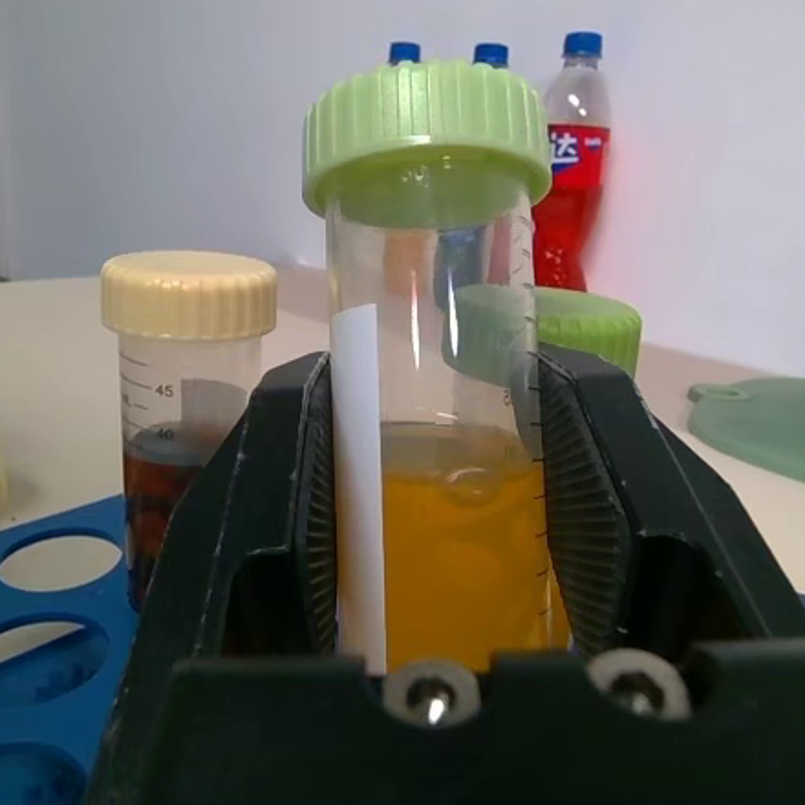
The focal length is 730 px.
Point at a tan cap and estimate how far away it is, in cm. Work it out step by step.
Pixel: (163, 293)
Edges: (103, 295), (275, 295)
Apparent span = 275 - 103 = 172 px
Real span ≈ 3.4 cm
Depth = focal length × real span / apparent span = 730 × 3.4 / 172 = 14.4 cm
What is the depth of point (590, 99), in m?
0.619
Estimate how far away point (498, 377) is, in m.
0.087
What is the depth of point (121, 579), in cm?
17.6
